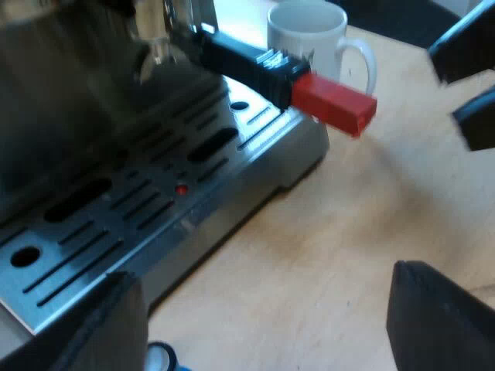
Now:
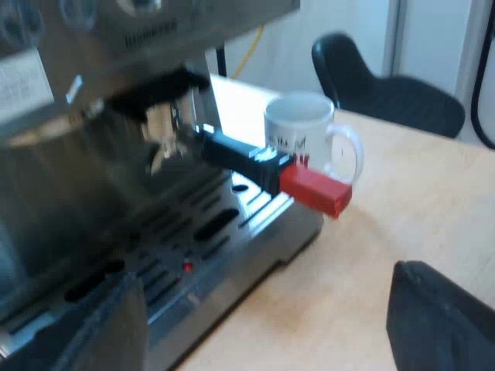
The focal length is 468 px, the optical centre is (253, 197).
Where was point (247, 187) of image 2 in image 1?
[247, 105]
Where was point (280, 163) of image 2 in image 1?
[293, 71]
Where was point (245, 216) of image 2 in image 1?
[245, 136]
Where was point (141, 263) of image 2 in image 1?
[129, 183]
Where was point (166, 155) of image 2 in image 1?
[157, 61]
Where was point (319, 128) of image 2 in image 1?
[330, 40]
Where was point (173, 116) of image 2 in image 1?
[166, 11]
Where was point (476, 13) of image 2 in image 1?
out of view
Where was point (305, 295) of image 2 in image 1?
[306, 224]
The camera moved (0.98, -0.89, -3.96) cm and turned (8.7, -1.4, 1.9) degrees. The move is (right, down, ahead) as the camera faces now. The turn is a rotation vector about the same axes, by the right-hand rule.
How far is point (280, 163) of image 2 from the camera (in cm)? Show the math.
Match in image 1: (293, 71)
Lens distortion: small
With the camera's turn undone = (293, 71) rotated by (-8.7, 1.4, -1.9) degrees = (300, 143)
Parallax in x = 300 − 280 = 20 px
Pixels from centre = 300 − 253 = 47 px
Depth = (focal length × move right − pixels from centre × move ahead) / parallax = (468 × 0.98 − 47 × (-3.96)) / 20 = (458.64 − (-186.12)) / 20 = 644.76 / 20 = 32.2 cm
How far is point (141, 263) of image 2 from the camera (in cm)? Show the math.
Match in image 1: (129, 183)
Lens distortion: small
With the camera's turn undone = (129, 183) rotated by (-8.7, 1.4, -1.9) degrees = (141, 258)
Parallax in y = 258 − 263 = -5 px, too small to triangulate
Depth ≈ 40.4 cm
